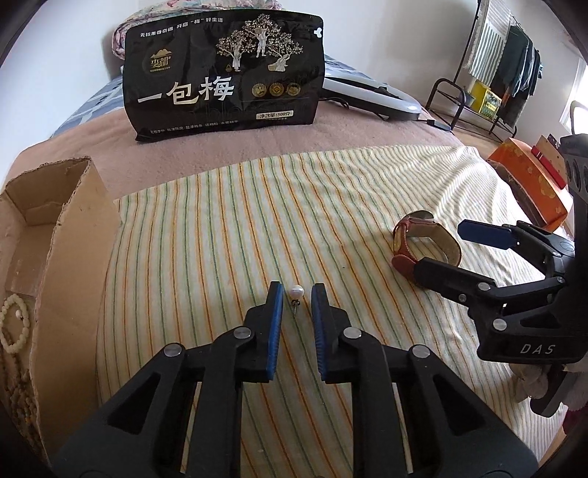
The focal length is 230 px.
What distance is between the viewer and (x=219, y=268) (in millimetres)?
133

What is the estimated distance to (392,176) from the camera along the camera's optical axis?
8.42 inches

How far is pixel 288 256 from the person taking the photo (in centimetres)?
14.5

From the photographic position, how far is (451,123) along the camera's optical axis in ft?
4.180

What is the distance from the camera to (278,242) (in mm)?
151

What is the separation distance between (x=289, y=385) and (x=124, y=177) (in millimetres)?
229

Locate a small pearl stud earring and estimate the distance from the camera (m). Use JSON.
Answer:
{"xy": [296, 293], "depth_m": 0.126}

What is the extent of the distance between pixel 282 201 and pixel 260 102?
0.138m

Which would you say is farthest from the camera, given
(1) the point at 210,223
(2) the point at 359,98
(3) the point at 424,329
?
(2) the point at 359,98

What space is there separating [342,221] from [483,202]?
0.737ft

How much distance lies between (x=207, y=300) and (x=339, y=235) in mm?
98

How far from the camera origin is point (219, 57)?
181mm

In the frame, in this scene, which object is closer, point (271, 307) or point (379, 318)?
point (271, 307)

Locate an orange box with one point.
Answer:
[533,184]

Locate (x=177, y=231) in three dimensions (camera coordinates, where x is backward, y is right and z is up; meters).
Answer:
(-0.144, -0.083, 0.000)

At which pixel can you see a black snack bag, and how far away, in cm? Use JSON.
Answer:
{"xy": [224, 74], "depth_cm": 19.5}

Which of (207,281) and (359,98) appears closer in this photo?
(207,281)

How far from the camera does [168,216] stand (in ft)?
0.497

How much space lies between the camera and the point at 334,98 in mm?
311

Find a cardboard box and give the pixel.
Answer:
(63, 235)

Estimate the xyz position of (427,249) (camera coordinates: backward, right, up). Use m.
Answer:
(-0.163, 0.108, -0.014)
